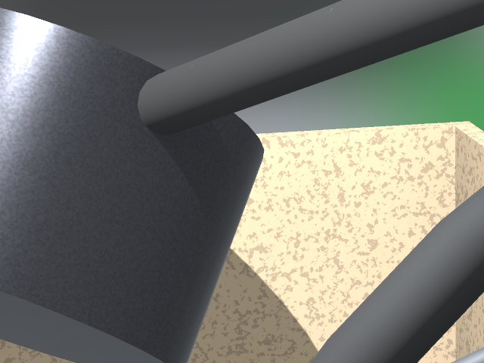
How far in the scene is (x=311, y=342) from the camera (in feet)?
2.601

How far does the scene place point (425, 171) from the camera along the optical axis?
0.782 meters

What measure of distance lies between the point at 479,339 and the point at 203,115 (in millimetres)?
237

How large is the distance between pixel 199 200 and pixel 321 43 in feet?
0.382

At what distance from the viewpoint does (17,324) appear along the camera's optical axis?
0.656 m

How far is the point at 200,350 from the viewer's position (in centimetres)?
78.6

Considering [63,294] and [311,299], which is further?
[311,299]

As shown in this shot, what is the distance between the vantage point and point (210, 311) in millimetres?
782

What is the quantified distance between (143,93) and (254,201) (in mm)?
187

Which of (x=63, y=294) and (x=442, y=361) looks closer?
(x=63, y=294)

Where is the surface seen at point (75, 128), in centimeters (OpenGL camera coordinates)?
(-5.8, 1.8, -58.8)

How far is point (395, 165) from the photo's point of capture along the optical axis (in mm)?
779

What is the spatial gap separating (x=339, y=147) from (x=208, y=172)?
164 mm

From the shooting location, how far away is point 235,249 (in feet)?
2.550

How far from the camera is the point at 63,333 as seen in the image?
2.086 feet

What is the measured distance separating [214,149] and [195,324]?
2.73 inches

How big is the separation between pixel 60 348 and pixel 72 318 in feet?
0.355

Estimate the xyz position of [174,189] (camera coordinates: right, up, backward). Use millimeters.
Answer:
(-24, -3, -608)

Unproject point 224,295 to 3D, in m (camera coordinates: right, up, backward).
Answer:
(-0.008, -0.053, -0.781)

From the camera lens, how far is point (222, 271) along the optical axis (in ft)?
2.555
